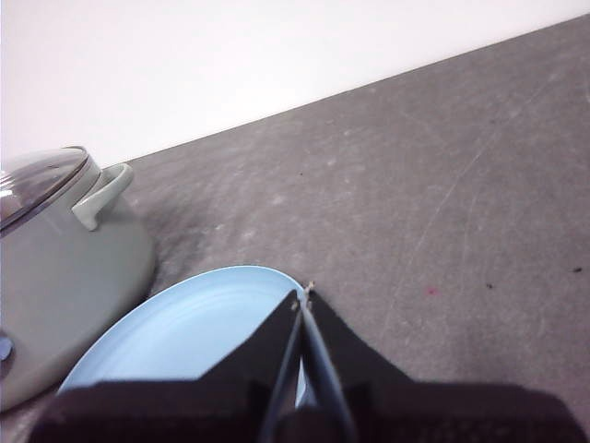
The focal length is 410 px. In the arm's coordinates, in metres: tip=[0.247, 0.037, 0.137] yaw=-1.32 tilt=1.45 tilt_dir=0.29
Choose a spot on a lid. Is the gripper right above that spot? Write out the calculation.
Lid: at (31, 177)
Going straight down, the gripper lands: below the image
Offset right in the image ≈ -0.293 m
Offset up in the image ≈ 0.297 m
Image right, in the arm's axes = (cos(yaw), sin(yaw)) = (cos(-1.32), sin(-1.32)) = (0.248, -0.969)
Image up, in the arm's axes = (-sin(yaw), cos(yaw)) = (0.969, 0.248)
Move = offset right × image right + offset up × image up = -0.293 × (0.248, -0.969) + 0.297 × (0.969, 0.248) = (0.215, 0.358) m
Target = tip + move = (0.247, 0.037) + (0.215, 0.358) = (0.462, 0.395) m
Length of the move = √(0.215² + 0.358²) = 0.418 m
Lined up (within 0.02 m)? 0.418 ≥ 0.02, so no
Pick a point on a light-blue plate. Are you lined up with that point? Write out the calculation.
Light-blue plate: at (179, 332)
Going straight down, the gripper lands: below the image
Offset right in the image ≈ -0.146 m
Offset up in the image ≈ 0.154 m
Image right, in the arm's axes = (cos(yaw), sin(yaw)) = (cos(-1.32), sin(-1.32)) = (0.248, -0.969)
Image up, in the arm's axes = (-sin(yaw), cos(yaw)) = (0.969, 0.248)
Move = offset right × image right + offset up × image up = -0.146 × (0.248, -0.969) + 0.154 × (0.969, 0.248) = (0.113, 0.180) m
Target = tip + move = (0.247, 0.037) + (0.113, 0.180) = (0.360, 0.217) m
Length of the move = √(0.113² + 0.180²) = 0.213 m
Lined up (within 0.02 m)? 0.213 ≥ 0.02, so no
